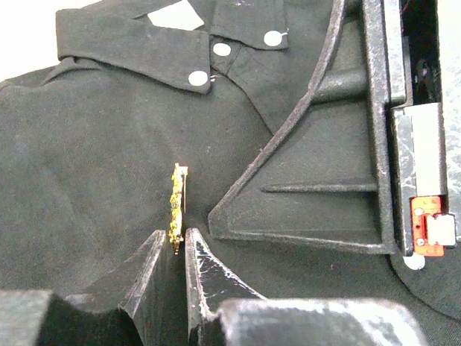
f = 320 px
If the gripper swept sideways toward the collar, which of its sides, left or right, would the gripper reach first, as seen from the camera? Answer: right
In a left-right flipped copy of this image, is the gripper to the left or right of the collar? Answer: left
